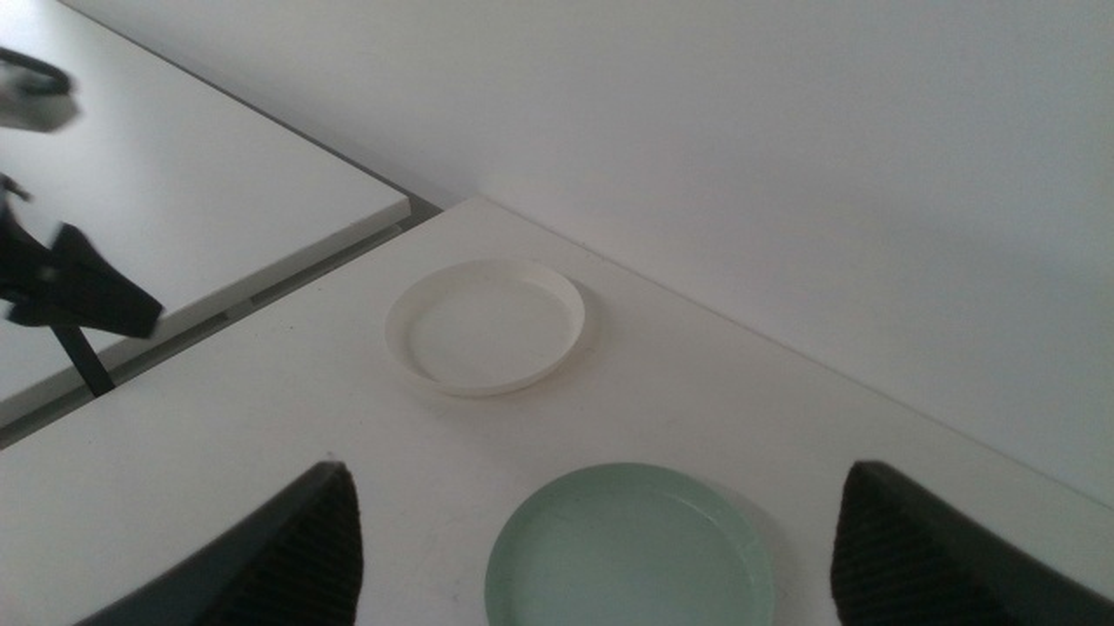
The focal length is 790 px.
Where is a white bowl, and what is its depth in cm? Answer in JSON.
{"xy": [484, 326], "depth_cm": 72.4}
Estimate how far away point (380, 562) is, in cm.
55.2
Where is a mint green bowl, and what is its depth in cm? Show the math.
Location: (630, 548)
Edge pixels: (495, 544), (763, 544)
Span in pixels = 763 − 495 = 268 px
Physical span ≈ 18.2 cm
Distance = focal length × physical span / span in pixels = 790 × 18.2 / 268 = 53.6 cm
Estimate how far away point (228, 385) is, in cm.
68.7
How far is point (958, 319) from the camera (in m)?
0.56
